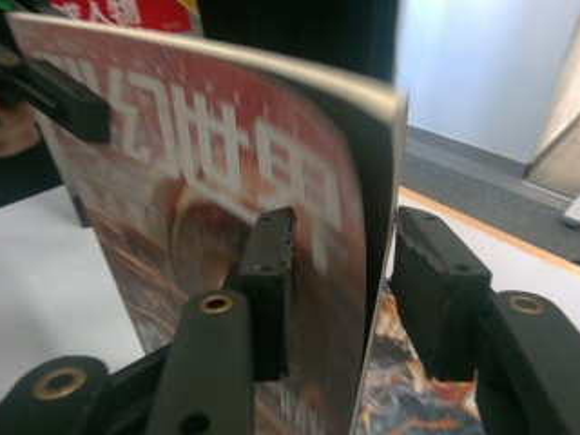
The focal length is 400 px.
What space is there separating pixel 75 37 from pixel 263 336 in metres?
0.154

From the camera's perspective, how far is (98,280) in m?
0.447

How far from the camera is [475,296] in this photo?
0.231 feet

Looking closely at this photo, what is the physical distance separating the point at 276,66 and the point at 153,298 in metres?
0.176

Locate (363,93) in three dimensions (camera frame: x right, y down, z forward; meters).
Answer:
(0.018, -0.030, 0.093)

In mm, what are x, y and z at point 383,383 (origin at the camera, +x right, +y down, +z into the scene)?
(73, 129, 302)

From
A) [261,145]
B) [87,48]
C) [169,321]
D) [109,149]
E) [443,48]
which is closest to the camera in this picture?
[261,145]

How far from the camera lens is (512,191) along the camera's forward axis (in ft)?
5.433

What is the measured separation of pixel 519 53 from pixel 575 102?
0.572 meters

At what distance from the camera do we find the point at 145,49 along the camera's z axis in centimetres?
13.9

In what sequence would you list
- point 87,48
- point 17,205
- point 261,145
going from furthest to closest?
point 17,205
point 87,48
point 261,145

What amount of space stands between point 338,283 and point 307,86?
0.196ft

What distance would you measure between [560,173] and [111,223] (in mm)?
2031

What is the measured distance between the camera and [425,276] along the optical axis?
0.078m

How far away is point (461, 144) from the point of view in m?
1.862

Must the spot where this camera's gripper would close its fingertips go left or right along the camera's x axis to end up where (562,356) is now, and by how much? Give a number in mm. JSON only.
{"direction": "right", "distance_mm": 25}

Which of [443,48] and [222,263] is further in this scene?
[443,48]

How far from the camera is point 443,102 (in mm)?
1844

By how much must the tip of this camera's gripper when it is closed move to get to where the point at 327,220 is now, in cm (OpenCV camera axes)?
(-0.4, -0.6, 0.4)

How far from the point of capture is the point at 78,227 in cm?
52.9

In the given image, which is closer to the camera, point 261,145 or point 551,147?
point 261,145

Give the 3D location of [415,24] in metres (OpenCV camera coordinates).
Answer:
(0.577, -0.883, 1.763)

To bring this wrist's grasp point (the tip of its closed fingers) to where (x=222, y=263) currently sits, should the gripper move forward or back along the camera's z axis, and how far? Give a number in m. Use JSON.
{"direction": "forward", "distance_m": 0.055}

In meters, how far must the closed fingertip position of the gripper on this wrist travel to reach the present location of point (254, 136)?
0.042

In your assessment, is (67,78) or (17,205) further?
(17,205)

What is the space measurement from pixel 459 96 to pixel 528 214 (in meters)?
0.626

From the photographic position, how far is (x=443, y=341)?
0.074 m
